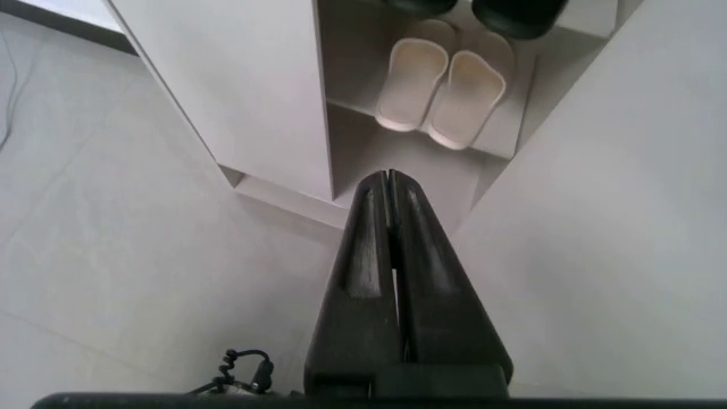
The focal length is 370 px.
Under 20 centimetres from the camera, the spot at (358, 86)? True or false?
false
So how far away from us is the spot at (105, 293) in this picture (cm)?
75.2 centimetres
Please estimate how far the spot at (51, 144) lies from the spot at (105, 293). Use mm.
424 millimetres
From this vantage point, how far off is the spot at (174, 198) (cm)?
82.6 centimetres
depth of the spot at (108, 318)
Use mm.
738 millimetres
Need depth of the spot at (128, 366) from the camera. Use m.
0.707 metres
